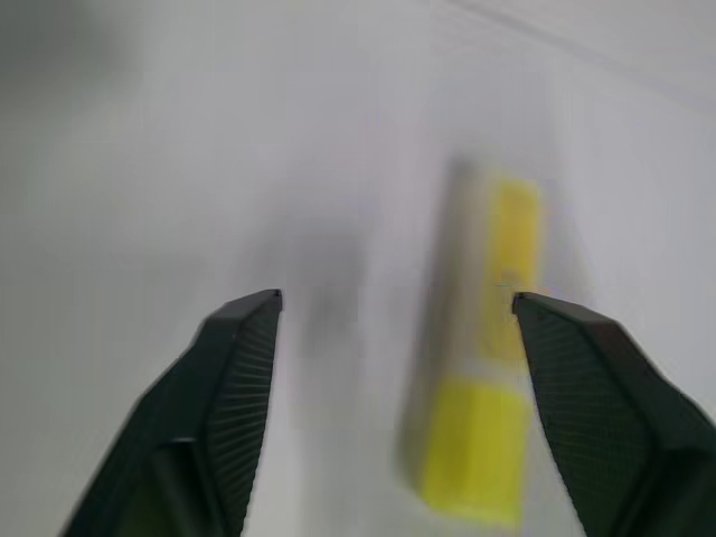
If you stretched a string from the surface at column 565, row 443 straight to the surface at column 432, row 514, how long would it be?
~7.0 centimeters
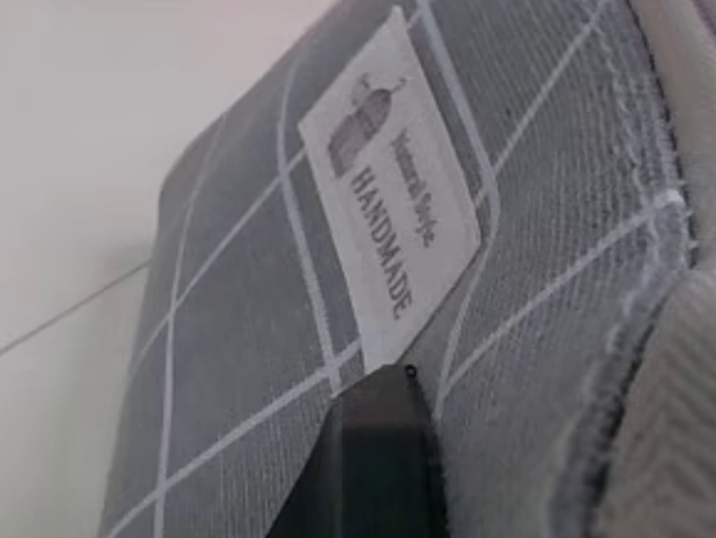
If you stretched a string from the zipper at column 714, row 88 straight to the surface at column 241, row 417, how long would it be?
~7.5 centimeters
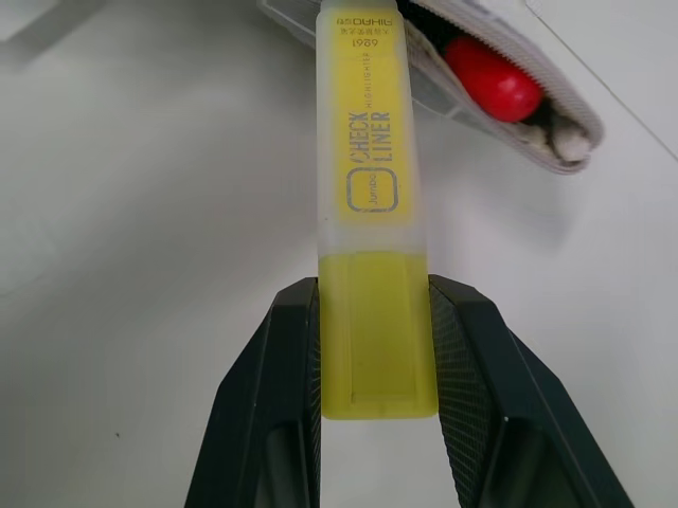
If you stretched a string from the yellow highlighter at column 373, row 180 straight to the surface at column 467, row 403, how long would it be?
~5.3 centimeters
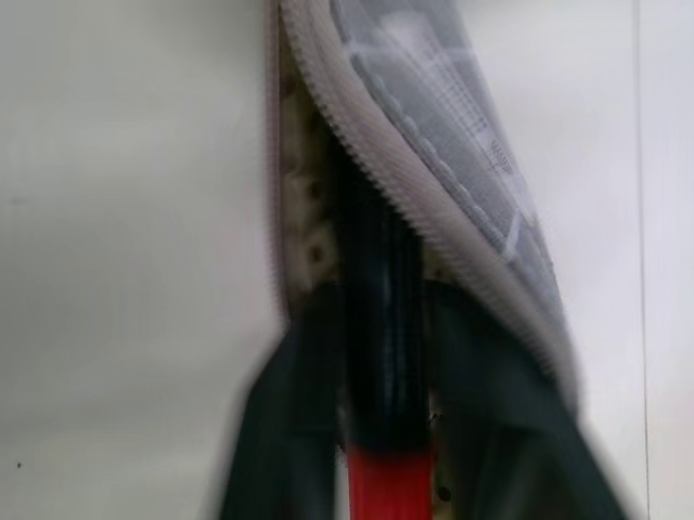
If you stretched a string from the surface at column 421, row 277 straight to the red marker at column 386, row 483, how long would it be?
~4.5 centimeters
